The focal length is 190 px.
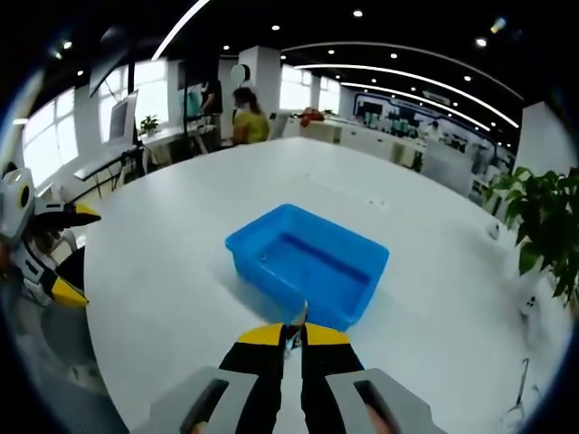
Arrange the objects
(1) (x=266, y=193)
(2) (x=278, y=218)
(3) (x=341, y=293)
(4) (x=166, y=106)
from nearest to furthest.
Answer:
1. (3) (x=341, y=293)
2. (2) (x=278, y=218)
3. (1) (x=266, y=193)
4. (4) (x=166, y=106)

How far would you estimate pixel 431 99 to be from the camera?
310.7 cm

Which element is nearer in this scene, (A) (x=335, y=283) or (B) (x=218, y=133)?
(A) (x=335, y=283)

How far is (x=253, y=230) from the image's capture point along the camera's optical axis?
0.808ft

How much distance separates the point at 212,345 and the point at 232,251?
0.353 ft

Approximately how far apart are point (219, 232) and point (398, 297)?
0.293m

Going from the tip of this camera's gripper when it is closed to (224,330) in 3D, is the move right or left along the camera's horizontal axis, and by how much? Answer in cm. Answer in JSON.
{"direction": "left", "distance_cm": 7.5}

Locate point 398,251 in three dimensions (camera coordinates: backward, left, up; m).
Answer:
(-0.294, -0.185, -0.036)

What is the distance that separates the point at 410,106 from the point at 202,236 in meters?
5.683

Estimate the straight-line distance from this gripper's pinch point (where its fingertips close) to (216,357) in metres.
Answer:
0.104

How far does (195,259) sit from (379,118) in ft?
17.514

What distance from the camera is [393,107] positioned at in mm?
3751

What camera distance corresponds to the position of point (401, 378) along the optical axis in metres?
0.131

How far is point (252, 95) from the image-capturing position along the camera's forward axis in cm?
145.4

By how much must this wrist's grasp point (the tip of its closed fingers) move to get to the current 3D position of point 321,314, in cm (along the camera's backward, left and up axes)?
(-4.5, -2.5, -1.9)

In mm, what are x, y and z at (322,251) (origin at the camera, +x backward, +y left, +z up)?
(-271, -44, -30)

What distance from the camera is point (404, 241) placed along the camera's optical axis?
1.043 feet

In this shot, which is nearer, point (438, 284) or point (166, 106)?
point (438, 284)

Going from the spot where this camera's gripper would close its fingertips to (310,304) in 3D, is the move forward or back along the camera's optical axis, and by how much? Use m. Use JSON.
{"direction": "forward", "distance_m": 0.047}

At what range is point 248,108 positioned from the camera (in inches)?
58.84

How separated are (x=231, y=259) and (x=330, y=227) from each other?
0.145 meters

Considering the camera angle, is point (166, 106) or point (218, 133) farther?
point (166, 106)

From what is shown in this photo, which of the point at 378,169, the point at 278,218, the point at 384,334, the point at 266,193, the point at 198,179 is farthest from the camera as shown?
the point at 378,169

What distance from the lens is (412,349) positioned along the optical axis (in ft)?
0.516

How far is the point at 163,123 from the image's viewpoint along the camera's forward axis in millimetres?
2841

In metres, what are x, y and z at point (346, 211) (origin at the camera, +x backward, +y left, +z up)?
(-0.388, -0.116, 0.041)

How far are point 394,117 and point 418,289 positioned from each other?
17.555 ft
